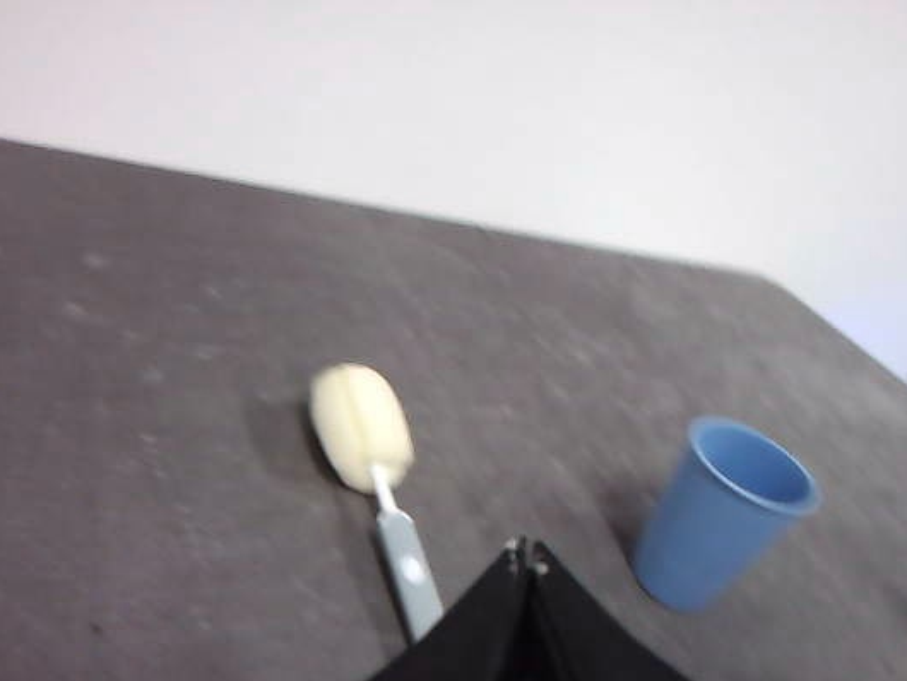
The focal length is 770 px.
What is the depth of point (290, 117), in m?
0.74
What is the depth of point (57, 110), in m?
0.65
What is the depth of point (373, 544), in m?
0.44
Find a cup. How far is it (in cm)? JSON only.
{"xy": [736, 491], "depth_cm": 43.7}
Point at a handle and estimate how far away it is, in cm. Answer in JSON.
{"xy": [408, 565], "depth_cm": 41.4}
